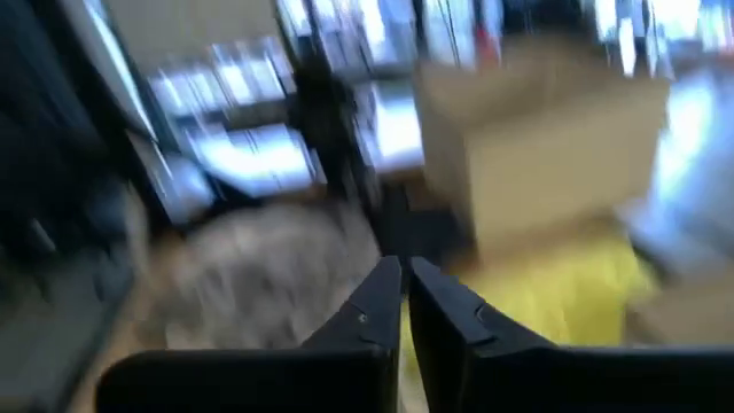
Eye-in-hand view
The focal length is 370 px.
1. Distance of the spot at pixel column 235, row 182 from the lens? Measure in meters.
Approximately 0.676 m
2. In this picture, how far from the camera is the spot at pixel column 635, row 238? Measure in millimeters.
Approximately 508 mm
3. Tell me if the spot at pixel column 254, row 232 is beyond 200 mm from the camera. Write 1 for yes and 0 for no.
1
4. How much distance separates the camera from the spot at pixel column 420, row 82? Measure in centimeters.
Approximately 58.0 cm
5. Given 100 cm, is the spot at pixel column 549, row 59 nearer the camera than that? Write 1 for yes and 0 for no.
1
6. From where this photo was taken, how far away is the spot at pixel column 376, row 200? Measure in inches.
Approximately 21.9 in
